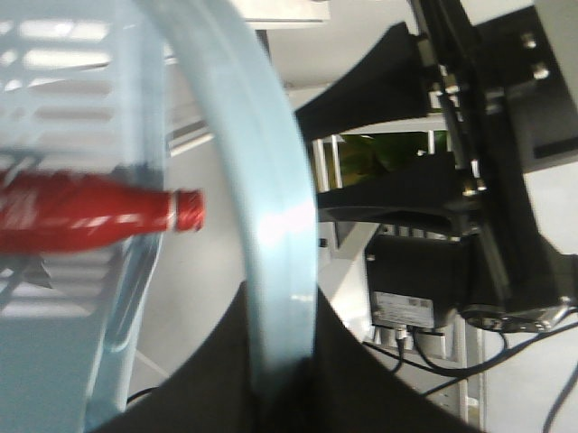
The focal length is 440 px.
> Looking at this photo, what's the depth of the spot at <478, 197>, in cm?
about 19.4cm
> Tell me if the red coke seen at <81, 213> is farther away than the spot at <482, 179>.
yes
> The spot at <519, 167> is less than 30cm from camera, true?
yes
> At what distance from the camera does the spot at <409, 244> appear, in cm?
about 48.7cm
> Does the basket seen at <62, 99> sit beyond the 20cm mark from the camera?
yes
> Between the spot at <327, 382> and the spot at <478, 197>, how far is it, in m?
about 0.148m
